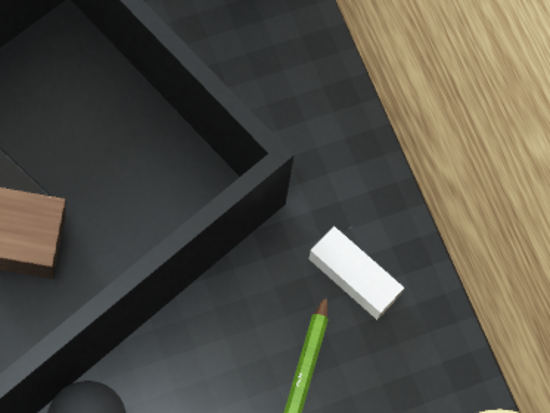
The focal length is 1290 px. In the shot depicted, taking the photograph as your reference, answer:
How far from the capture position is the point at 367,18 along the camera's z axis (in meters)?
1.634

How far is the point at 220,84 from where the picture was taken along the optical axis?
2.309 feet

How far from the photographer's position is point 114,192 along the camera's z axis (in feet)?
2.477

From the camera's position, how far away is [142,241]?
74.5 cm

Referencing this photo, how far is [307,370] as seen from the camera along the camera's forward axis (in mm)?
718

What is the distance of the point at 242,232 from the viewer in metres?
0.737

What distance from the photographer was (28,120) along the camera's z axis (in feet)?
2.521

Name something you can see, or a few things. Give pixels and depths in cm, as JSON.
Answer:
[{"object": "block", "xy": [24, 232], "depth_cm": 69.6}]
